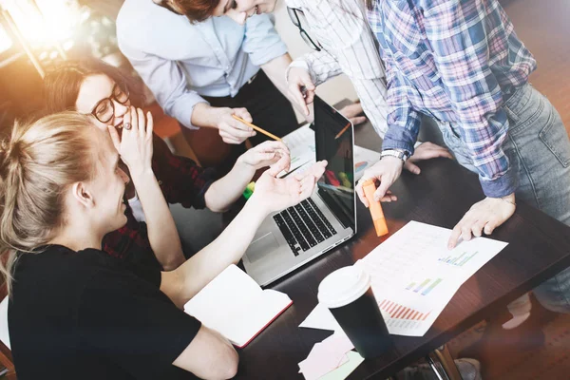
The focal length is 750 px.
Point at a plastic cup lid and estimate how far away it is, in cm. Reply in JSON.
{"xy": [343, 287], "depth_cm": 99.4}
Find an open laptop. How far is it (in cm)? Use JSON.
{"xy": [315, 211], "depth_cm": 143.0}
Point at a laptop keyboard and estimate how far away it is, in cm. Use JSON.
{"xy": [304, 226], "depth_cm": 141.2}
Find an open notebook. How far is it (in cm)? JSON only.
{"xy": [237, 306], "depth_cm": 126.8}
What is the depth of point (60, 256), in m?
1.174
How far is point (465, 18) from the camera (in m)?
1.046
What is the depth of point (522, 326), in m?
1.567
